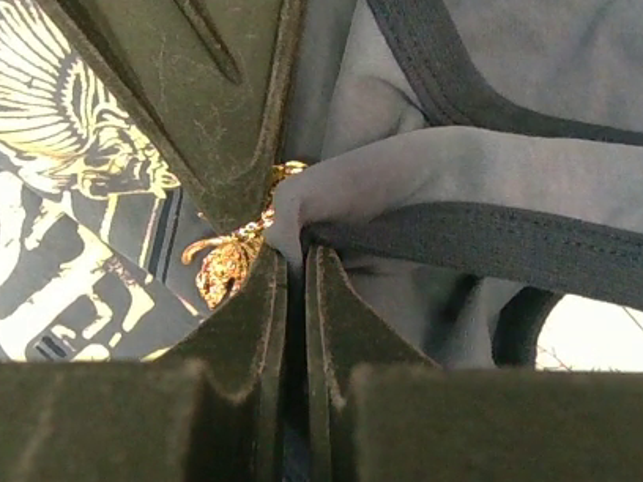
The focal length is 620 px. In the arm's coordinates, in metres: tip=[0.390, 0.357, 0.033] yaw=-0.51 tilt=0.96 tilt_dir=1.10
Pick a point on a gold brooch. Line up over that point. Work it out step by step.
Gold brooch: at (223, 249)
Where the gripper would land: (303, 251)
Error right in the picture ≈ -0.020 m
Error up in the picture ≈ 0.000 m
Picture right, in the arm's axes = (cos(yaw), sin(yaw)) = (cos(-0.51), sin(-0.51)) = (0.873, -0.488)
Picture up, in the arm's axes = (-sin(yaw), cos(yaw)) = (0.488, 0.873)
Move = error right × picture right + error up × picture up = -0.020 × (0.873, -0.488) + 0.000 × (0.488, 0.873) = (-0.017, 0.010) m
Target = tip + move = (0.390, 0.357) + (-0.017, 0.010) = (0.373, 0.367) m
Distance to move = √((-0.017)² + 0.010²) = 0.01972 m
Lined up before moving (within 0.02 m)? 0.01972 < 0.02, so yes
